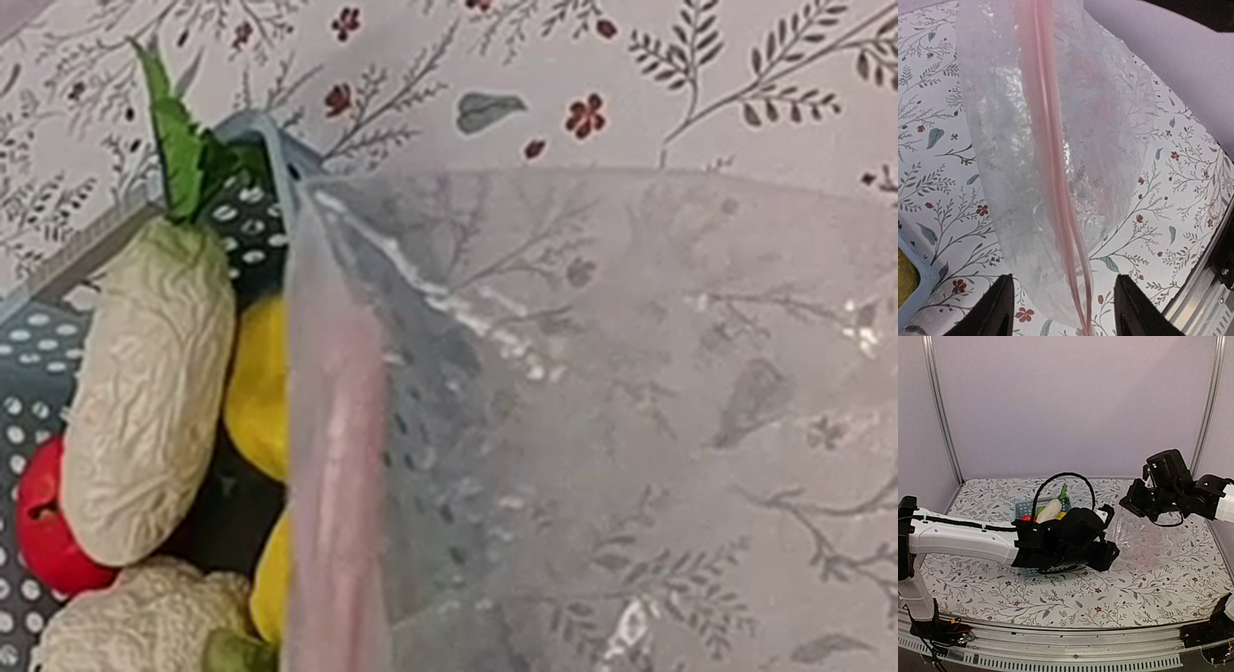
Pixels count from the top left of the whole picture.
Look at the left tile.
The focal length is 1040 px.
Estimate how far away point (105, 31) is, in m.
0.585
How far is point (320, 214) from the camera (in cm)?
34.8
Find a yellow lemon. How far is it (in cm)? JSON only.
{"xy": [253, 377], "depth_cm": 36.4}
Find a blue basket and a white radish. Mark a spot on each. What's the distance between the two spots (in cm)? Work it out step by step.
Blue basket: at (0, 454), depth ≈ 45.9 cm
White radish: at (145, 393), depth ≈ 34.3 cm
Gap across the image ≈ 9.1 cm
Depth gap = 45.9 - 34.3 = 11.6 cm
Straight-line distance = √(gap across the image² + depth gap²) = √(9.1² + 11.6²) = 14.7 cm
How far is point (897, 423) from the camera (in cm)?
27.3
